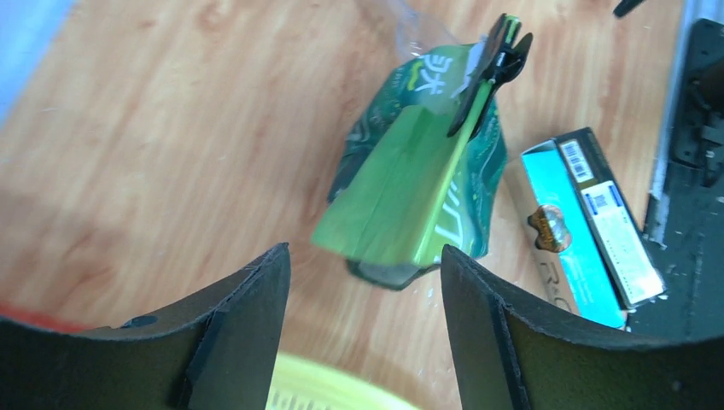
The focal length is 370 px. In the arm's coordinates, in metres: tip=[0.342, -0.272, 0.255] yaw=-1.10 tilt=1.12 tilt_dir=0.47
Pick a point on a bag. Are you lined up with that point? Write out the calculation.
Bag: pixel (418, 184)
Going straight down, the gripper lands at: (363, 266)
Offset right in the image ~ 0.034 m
Offset up in the image ~ 0.051 m
Image right, in the arm's axes = (cos(yaw), sin(yaw)) = (cos(-1.10), sin(-1.10)) = (0.454, -0.891)
Image up, in the arm's axes = (-sin(yaw), cos(yaw)) = (0.891, 0.454)
Move = offset right * image right + offset up * image up = 0.034 * (0.454, -0.891) + 0.051 * (0.891, 0.454) = (0.061, -0.007) m
Target = tip + move = (0.342, -0.272) + (0.061, -0.007) = (0.403, -0.279) m
Length of the move = sqrt(0.061**2 + (-0.007)**2) = 0.061 m
Lined up (within 0.02 m)? 0.061 >= 0.02, so no
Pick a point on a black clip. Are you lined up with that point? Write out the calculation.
Black clip: pixel (487, 71)
Going straight down, the gripper lands at: (363, 266)
Offset right in the image ~ 0.075 m
Offset up in the image ~ 0.116 m
Image right, in the arm's axes = (cos(yaw), sin(yaw)) = (cos(-1.10), sin(-1.10)) = (0.454, -0.891)
Image up, in the arm's axes = (-sin(yaw), cos(yaw)) = (0.891, 0.454)
Move = offset right * image right + offset up * image up = 0.075 * (0.454, -0.891) + 0.116 * (0.891, 0.454) = (0.137, -0.014) m
Target = tip + move = (0.342, -0.272) + (0.137, -0.014) = (0.479, -0.286) m
Length of the move = sqrt(0.137**2 + (-0.014)**2) = 0.138 m
Lined up (within 0.02 m)? 0.138 >= 0.02, so no
